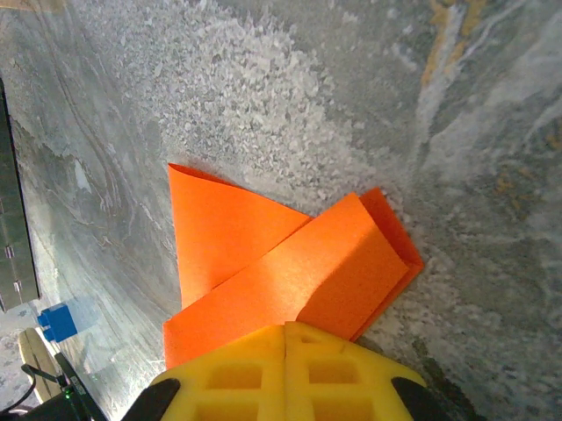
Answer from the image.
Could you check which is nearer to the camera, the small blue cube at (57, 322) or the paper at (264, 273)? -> the paper
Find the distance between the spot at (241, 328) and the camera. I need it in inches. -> 4 in
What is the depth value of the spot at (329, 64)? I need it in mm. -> 63 mm
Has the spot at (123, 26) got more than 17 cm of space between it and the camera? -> nope
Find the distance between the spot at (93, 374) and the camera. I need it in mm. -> 357 mm
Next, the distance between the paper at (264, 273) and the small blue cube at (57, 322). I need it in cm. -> 35 cm
